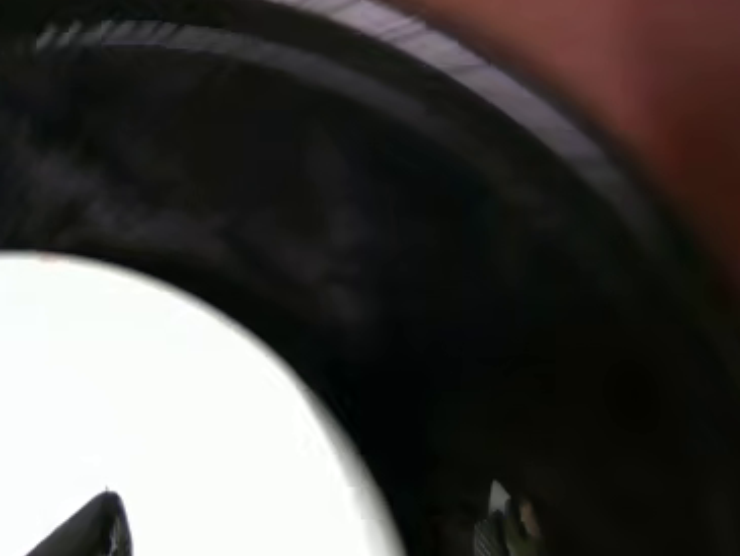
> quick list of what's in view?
white round object, dark area with a curved rim, reddish background, gripper tips
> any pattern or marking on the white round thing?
No clear pattern, it just looks plain bright white.
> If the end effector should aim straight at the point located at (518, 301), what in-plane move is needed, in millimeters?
right: 57; up: 2
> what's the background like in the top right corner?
blurry reddish-brown surface
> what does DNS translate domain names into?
IP addresses
